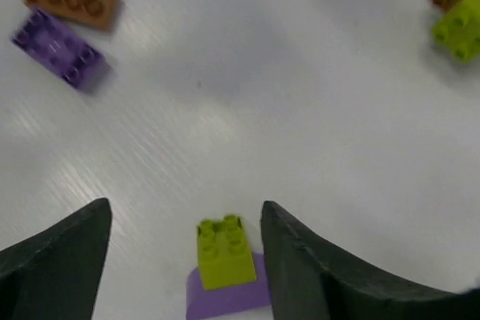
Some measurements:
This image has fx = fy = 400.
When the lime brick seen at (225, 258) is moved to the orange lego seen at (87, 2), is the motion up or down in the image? Up.
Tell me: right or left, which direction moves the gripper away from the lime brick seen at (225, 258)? Left.
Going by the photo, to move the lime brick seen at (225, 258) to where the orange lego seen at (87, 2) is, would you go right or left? Left.
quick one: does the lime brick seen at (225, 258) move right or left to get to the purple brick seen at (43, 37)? Left.
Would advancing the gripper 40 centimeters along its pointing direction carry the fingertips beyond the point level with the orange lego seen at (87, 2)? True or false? True.
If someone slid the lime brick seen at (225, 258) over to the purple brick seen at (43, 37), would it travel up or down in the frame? Up.
